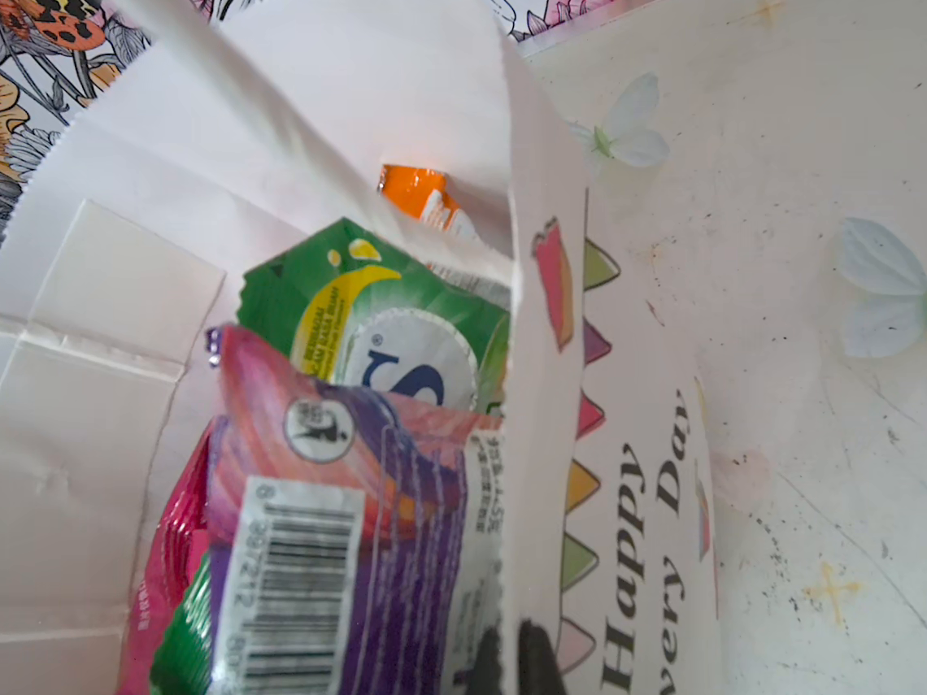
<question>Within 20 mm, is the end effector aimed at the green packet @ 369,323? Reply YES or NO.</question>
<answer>NO</answer>
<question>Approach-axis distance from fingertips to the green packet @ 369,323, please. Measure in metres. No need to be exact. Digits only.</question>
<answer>0.05</answer>
